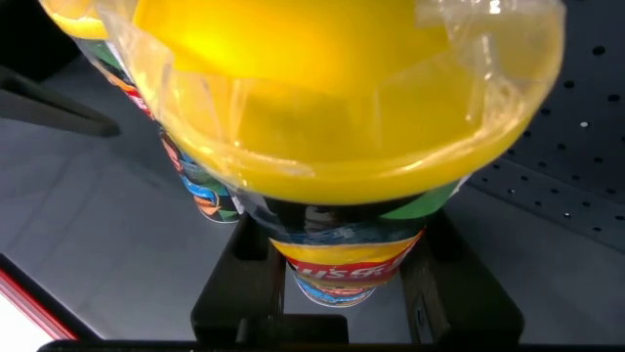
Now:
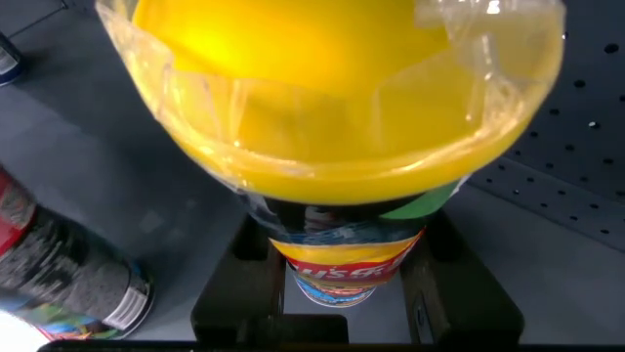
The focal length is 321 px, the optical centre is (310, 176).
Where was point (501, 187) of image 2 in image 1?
[496, 187]
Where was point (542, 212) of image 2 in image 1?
[537, 211]
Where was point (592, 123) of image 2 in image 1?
[584, 124]
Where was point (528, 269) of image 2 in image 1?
[524, 267]
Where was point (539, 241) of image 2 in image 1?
[534, 239]
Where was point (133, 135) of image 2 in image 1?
[131, 140]
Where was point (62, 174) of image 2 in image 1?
[59, 180]
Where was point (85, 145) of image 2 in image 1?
[82, 150]
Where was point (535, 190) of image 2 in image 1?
[530, 189]
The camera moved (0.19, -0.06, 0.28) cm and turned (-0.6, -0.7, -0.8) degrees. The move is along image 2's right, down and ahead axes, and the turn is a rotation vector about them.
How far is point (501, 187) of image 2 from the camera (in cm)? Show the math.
Match in image 1: (496, 187)
Lens distortion: small
Corrected for the turn = (496, 187) rotated by (0.6, 0.7, 0.8) degrees = (501, 186)
Parallax in y = 186 - 187 = -1 px, too small to triangulate
Depth ≈ 28.5 cm
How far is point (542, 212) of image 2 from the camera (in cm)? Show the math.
Match in image 1: (537, 211)
Lens distortion: small
Corrected for the turn = (537, 211) rotated by (0.6, 0.7, 0.8) degrees = (542, 211)
Parallax in y = 211 - 212 = -1 px, too small to triangulate
Depth ≈ 28.1 cm
